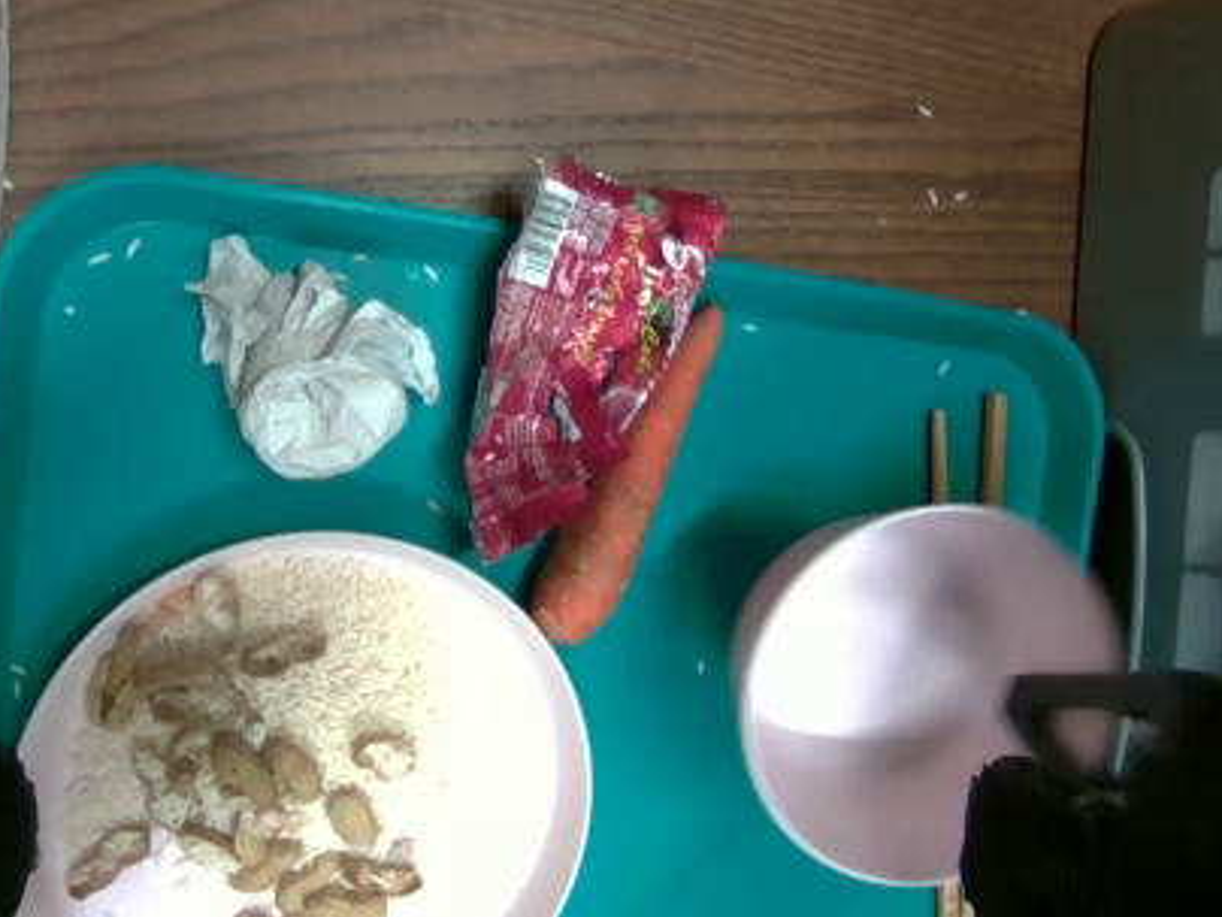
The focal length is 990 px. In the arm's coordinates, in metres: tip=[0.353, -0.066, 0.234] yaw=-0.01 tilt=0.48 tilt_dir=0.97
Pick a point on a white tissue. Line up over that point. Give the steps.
White tissue: pixel (322, 364)
Going straight down, the gripper lands at: (295, 503)
Gap right in the image ≈ 0.007 m
Gap up in the image ≈ 0.045 m
Image right, in the arm's axes = (cos(yaw), sin(yaw)) = (cos(-0.01), sin(-0.01)) = (1.000, -0.010)
Image up, in the arm's axes = (-sin(yaw), cos(yaw)) = (0.010, 1.000)
Move = gap right × image right + gap up × image up = 0.007 × (1.000, -0.010) + 0.045 × (0.010, 1.000) = (0.007, 0.045) m
Target = tip + move = (0.353, -0.066) + (0.007, 0.045) = (0.360, -0.021) m
Length of the move = √(0.007² + 0.045²) = 0.046 m
Lined up before the move (within 0.02 m)? 0.046 ≥ 0.02, so no
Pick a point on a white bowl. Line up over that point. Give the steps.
White bowl: pixel (933, 600)
Going straight down, the gripper lands at: (295, 503)
Gap right in the image ≈ 0.216 m
Gap up in the image ≈ -0.035 m
Image right, in the arm's axes = (cos(yaw), sin(yaw)) = (cos(-0.01), sin(-0.01)) = (1.000, -0.010)
Image up, in the arm's axes = (-sin(yaw), cos(yaw)) = (0.010, 1.000)
Move = gap right × image right + gap up × image up = 0.216 × (1.000, -0.010) + (-0.035) × (0.010, 1.000) = (0.216, -0.037) m
Target = tip + move = (0.353, -0.066) + (0.216, -0.037) = (0.569, -0.103) m
Length of the move = √(0.216² + (-0.037)²) = 0.219 m
Lined up before the move (within 0.02 m)? 0.219 ≥ 0.02, so no
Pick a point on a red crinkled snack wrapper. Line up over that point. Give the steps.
Red crinkled snack wrapper: pixel (609, 258)
Going straight down, the gripper lands at: (295, 503)
Gap right in the image ≈ 0.097 m
Gap up in the image ≈ 0.080 m
Image right, in the arm's axes = (cos(yaw), sin(yaw)) = (cos(-0.01), sin(-0.01)) = (1.000, -0.010)
Image up, in the arm's axes = (-sin(yaw), cos(yaw)) = (0.010, 1.000)
Move = gap right × image right + gap up × image up = 0.097 × (1.000, -0.010) + 0.080 × (0.010, 1.000) = (0.098, 0.079) m
Target = tip + move = (0.353, -0.066) + (0.098, 0.079) = (0.451, 0.013) m
Length of the move = √(0.098² + 0.079²) = 0.126 m
Lined up before the move (within 0.02 m)? 0.126 ≥ 0.02, so no
